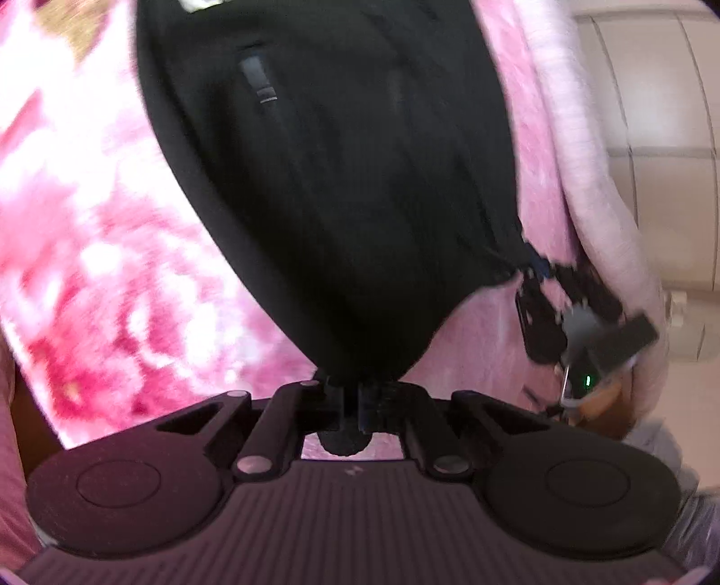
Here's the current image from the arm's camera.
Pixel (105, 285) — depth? ~11.0cm
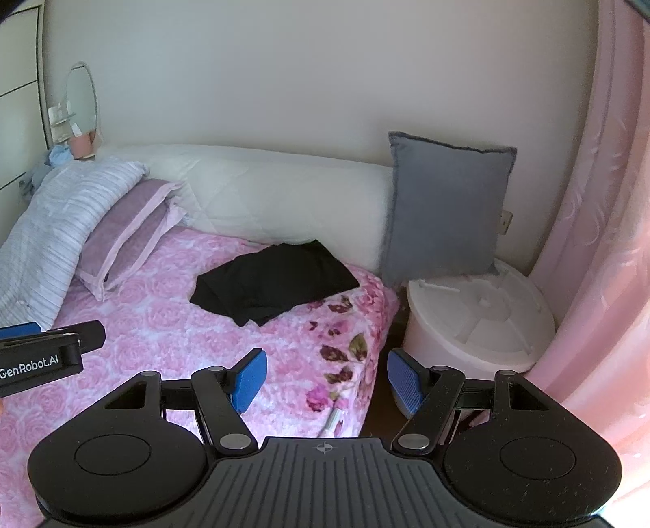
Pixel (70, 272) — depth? ~62.9cm
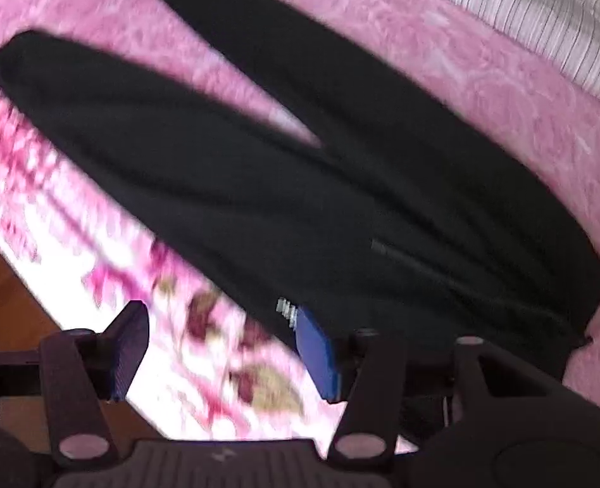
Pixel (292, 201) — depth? ~54.4cm
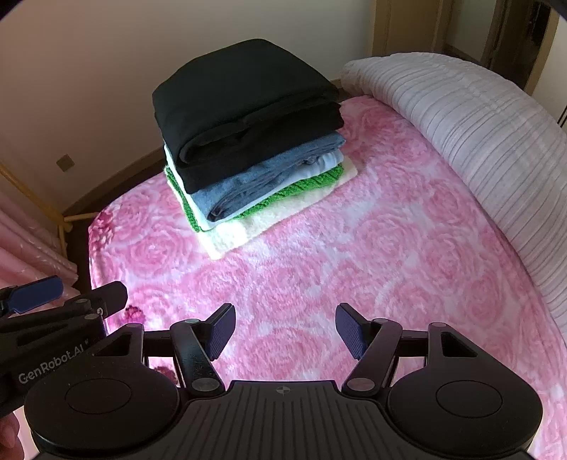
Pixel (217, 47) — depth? ~103.0cm
